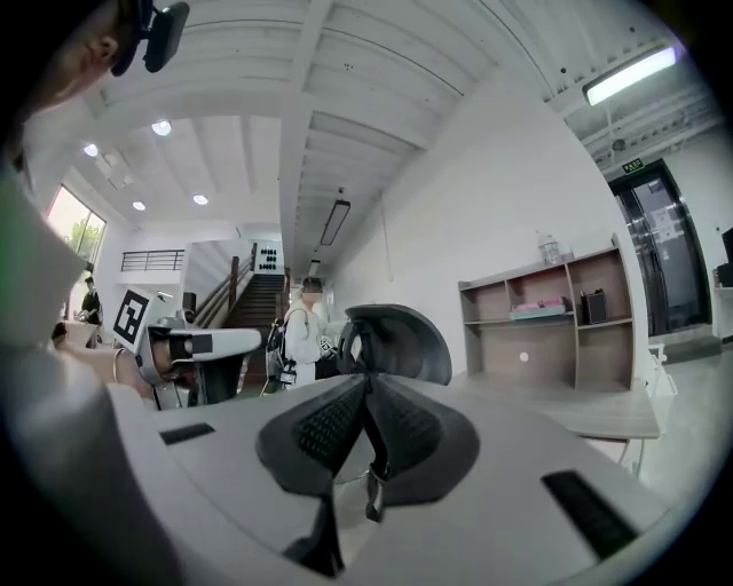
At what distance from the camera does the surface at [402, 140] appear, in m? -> 1.398 m
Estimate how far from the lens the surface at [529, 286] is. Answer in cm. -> 73.8 cm
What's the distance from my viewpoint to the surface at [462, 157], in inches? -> 44.0 in
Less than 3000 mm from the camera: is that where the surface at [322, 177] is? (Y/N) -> Y
